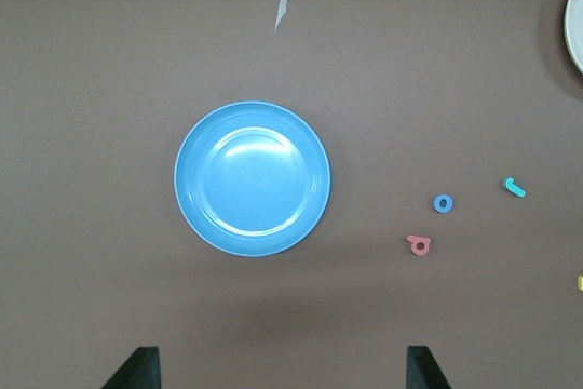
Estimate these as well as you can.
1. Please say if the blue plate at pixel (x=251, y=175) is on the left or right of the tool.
Left.
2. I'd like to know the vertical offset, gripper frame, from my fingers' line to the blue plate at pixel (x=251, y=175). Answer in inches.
2.2 in up.
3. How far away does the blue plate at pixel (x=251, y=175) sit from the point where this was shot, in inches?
21.6 in.
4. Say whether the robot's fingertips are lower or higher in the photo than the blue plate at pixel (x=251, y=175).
Lower.
